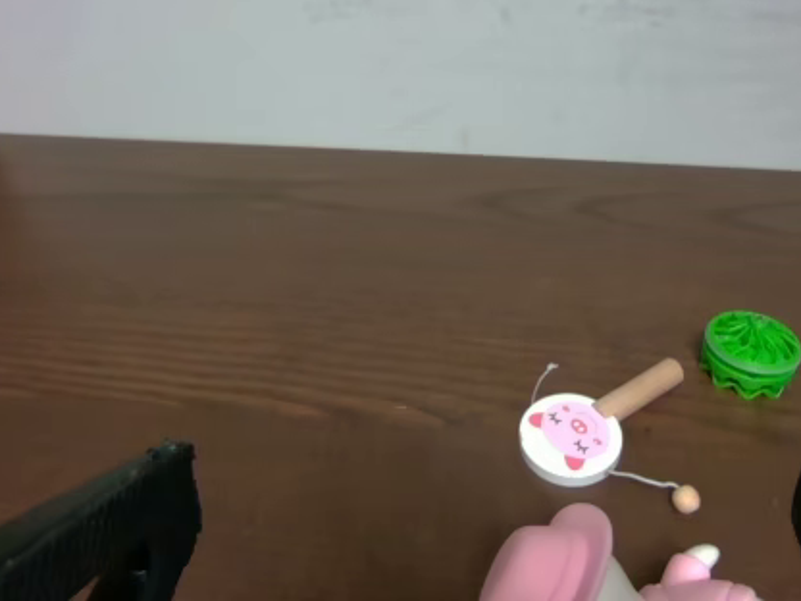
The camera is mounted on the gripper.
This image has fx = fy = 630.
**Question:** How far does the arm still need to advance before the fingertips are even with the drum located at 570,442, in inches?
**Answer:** 6.2 inches from the fingertips.

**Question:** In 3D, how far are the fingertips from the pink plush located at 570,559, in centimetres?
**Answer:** The fingertips are 12.9 centimetres from the pink plush located at 570,559.

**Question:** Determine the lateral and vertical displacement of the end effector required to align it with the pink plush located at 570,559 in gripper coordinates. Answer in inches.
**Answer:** The sideways and vertical offset from the gripper's axis to the pink plush located at 570,559 is 1.1 inches to the right and 4.2 inches down.

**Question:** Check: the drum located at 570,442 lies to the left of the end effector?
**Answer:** Nope.

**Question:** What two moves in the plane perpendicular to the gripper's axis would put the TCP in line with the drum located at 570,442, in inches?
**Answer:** To center the drum located at 570,442 on the tool axis, the gripper moves 1.5 inches to the right and 5.5 inches down.

